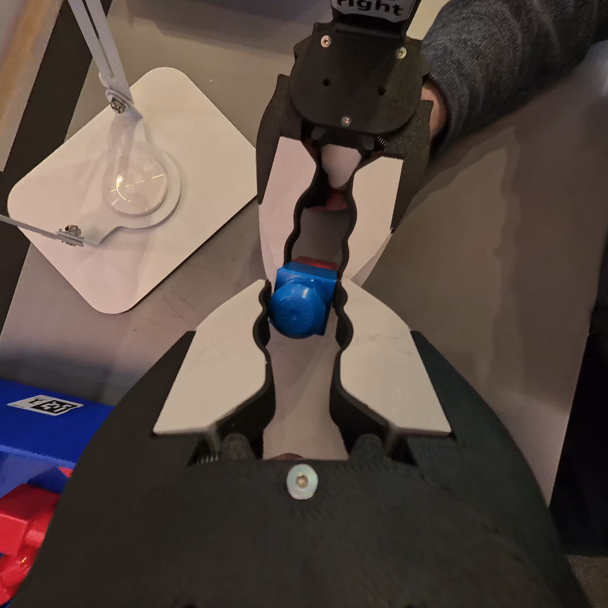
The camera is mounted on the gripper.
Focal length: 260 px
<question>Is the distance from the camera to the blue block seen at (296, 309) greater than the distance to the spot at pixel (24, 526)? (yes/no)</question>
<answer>no</answer>
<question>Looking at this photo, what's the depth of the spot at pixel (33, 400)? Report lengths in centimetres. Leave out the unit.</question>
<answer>22.2</answer>
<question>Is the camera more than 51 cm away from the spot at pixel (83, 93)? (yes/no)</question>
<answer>no</answer>
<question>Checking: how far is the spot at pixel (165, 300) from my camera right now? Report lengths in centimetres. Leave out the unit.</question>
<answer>25.8</answer>
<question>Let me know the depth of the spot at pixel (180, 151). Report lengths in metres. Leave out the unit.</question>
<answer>0.260</answer>
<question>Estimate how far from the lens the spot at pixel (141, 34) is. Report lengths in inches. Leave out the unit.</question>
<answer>10.5</answer>
